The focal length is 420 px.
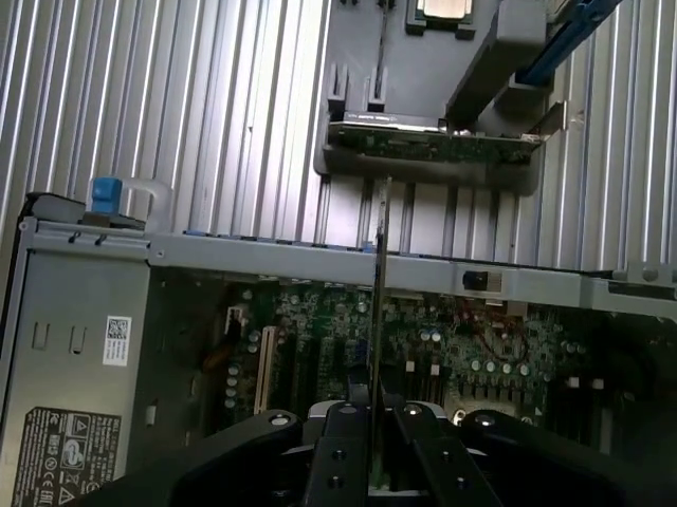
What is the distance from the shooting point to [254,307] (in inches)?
14.25

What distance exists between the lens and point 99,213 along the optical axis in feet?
0.737

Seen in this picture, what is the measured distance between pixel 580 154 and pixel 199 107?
0.361 m

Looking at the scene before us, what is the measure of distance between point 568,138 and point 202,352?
377mm

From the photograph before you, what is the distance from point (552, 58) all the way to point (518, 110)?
72mm

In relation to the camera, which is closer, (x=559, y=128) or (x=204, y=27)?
(x=559, y=128)

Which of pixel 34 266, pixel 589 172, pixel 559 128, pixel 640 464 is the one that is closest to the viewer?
pixel 34 266

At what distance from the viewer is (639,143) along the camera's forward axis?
0.387 m

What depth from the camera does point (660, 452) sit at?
0.290m

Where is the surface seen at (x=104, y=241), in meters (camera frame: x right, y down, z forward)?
(-0.122, -0.009, 0.216)

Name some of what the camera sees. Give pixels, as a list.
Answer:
- ram (380, 286)

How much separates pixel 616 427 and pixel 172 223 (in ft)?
1.372

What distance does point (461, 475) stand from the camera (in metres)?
0.077

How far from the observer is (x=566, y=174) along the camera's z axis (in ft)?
1.263

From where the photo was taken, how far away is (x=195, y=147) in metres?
0.388

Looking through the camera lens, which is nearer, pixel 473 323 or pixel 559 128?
pixel 559 128

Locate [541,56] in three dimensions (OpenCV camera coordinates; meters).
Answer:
(0.156, -0.155, 0.317)

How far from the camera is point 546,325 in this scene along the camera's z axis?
35.8 cm
